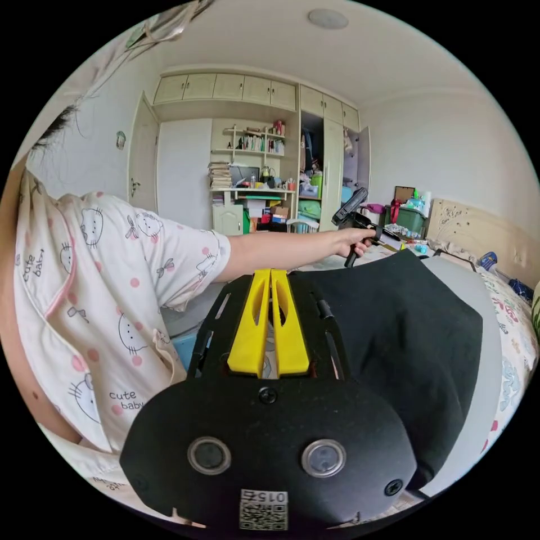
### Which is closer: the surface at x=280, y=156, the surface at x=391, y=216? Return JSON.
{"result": "surface at x=391, y=216"}

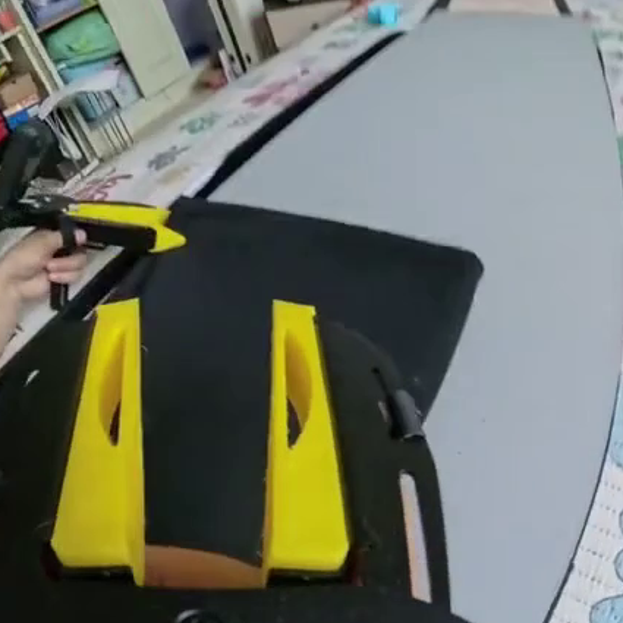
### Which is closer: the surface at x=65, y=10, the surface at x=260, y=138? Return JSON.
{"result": "surface at x=260, y=138"}

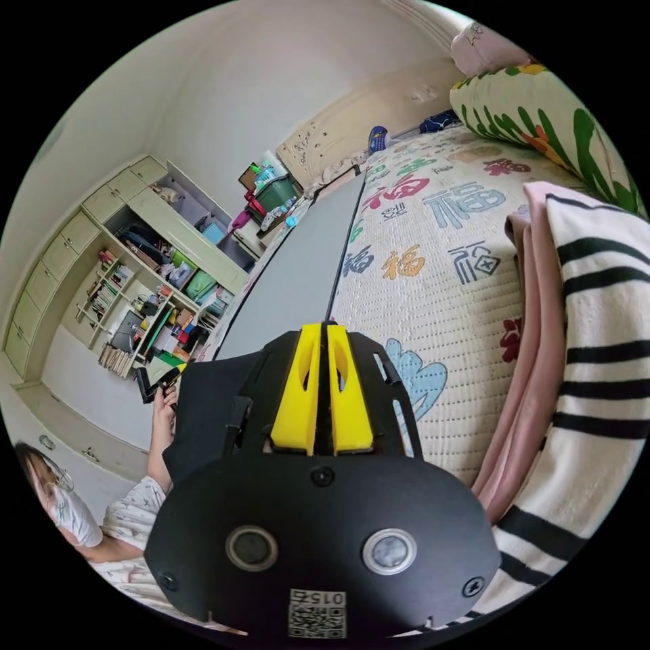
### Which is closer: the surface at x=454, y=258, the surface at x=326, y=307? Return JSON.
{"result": "surface at x=454, y=258"}

